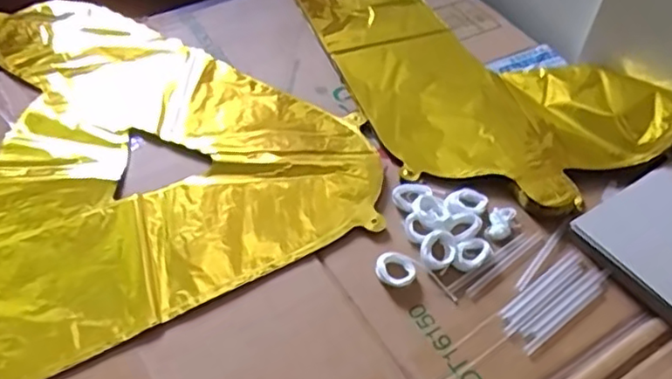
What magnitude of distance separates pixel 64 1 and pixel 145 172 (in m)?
0.250

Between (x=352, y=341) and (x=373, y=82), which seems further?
(x=373, y=82)

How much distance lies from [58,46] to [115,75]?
0.086 meters

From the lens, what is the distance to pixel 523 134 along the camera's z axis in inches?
20.45

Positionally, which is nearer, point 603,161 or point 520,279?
point 520,279

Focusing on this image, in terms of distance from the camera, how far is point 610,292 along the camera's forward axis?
437 millimetres

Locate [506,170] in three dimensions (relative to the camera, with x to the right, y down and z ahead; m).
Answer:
(0.134, -0.015, 0.492)

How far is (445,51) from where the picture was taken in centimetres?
59.4

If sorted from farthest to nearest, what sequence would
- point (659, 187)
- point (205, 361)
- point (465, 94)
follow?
point (465, 94), point (659, 187), point (205, 361)

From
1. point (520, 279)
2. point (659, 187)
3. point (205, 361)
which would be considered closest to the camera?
point (205, 361)

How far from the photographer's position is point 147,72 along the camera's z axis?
1.752ft

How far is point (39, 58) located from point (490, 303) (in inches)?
17.47

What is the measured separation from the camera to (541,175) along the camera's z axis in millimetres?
487

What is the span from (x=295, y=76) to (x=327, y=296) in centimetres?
23.0

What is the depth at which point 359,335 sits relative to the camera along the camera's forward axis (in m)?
0.404

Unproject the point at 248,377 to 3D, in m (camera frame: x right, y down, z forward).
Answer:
(-0.053, 0.114, 0.381)

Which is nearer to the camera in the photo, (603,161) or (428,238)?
(428,238)

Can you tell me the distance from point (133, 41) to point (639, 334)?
487 mm

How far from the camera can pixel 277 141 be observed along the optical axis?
0.505 m

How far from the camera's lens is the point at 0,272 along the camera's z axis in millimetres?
418

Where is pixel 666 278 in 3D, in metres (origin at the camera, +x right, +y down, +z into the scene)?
(0.233, 0.062, 0.443)

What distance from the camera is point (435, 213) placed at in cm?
45.5

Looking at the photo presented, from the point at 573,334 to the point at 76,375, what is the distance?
0.314 meters
